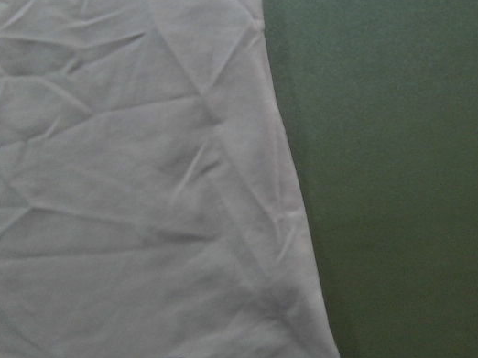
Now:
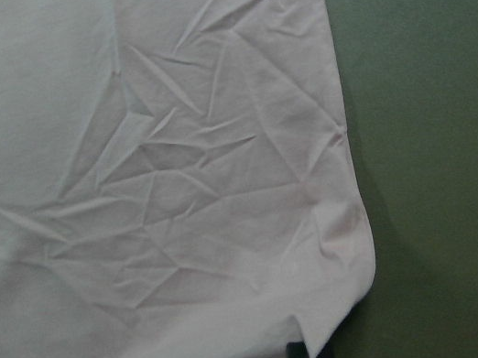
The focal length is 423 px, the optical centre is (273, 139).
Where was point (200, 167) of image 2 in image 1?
[69, 72]
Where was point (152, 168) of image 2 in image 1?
[2, 73]
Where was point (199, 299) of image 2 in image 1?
[57, 251]
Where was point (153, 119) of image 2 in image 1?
[7, 6]
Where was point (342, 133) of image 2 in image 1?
[259, 29]
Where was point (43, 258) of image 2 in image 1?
out of view
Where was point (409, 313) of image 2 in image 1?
[337, 268]
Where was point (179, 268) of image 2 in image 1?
[32, 208]
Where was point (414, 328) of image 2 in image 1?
[342, 288]
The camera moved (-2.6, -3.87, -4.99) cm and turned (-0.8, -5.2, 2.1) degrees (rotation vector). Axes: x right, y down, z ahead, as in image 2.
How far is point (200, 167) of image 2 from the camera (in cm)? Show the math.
In image 1: (69, 72)
Lens distortion: small
Without the rotation = (69, 72) rotated by (0.8, 5.2, -2.1) degrees = (112, 75)
Parallax in y = 75 − 167 = -92 px
Pixels from centre = 75 − 139 = -64 px
Depth = (focal length × move down − pixels from centre × move ahead) / parallax = (423 × (-3.87) − (-64) × (-4.99)) / (-92) = (-1637.01 − 319.36) / (-92) = -1956.37 / (-92) = 21.3 cm
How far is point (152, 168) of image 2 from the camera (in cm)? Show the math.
In image 1: (2, 73)
Lens distortion: small
Without the rotation = (2, 73) rotated by (0.8, 5.2, -2.1) degrees = (51, 79)
Parallax in x = 51 − 152 = -101 px
Pixels from centre = 51 − 273 = -222 px
Depth = (focal length × move right − pixels from centre × move ahead) / parallax = (423 × (-2.6) − (-222) × (-4.99)) / (-101) = (-1099.8 − 1107.78) / (-101) = -2207.58 / (-101) = 21.9 cm
